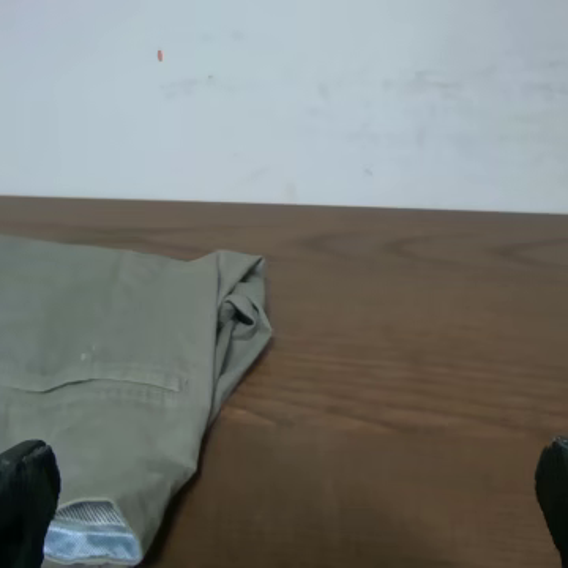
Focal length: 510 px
The fabric located at <81, 347> is located 11 in from the end effector's fingertips.
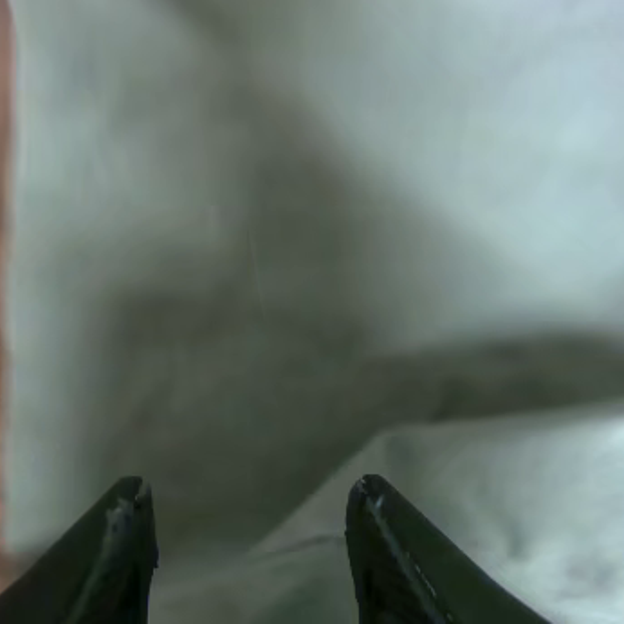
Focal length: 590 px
The cloth located at <417, 244> is located 3 in from the end effector's fingertips.
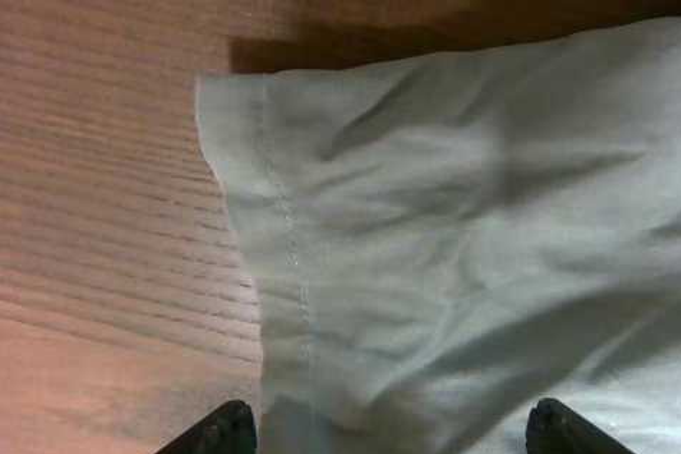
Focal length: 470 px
The fabric located at <540, 217> is located 3 in from the end effector's fingertips.
